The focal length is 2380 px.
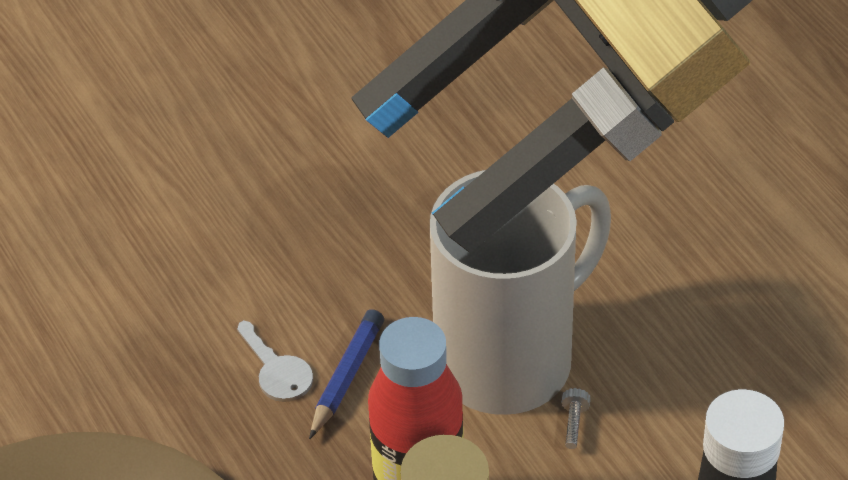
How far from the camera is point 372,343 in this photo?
1242mm

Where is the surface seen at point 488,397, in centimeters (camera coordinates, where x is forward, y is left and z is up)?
(120.0, -3.3, -7.9)

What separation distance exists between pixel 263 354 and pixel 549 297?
0.17m

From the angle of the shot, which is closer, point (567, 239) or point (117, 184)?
point (567, 239)

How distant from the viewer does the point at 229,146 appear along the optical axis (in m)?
1.34

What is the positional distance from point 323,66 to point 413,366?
35.7cm

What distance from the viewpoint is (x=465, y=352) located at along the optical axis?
118.0cm

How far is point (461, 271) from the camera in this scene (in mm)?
1134

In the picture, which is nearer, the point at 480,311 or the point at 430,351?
the point at 430,351

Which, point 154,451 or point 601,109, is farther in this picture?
point 154,451

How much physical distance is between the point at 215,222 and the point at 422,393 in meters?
0.26

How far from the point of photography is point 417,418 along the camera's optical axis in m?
1.08

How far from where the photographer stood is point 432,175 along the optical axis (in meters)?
1.32

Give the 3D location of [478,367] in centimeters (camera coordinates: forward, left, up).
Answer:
(118.4, -2.7, -6.3)

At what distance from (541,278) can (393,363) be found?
10.8 centimetres

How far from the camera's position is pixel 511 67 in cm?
137.1

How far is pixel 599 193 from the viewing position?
119.1 centimetres
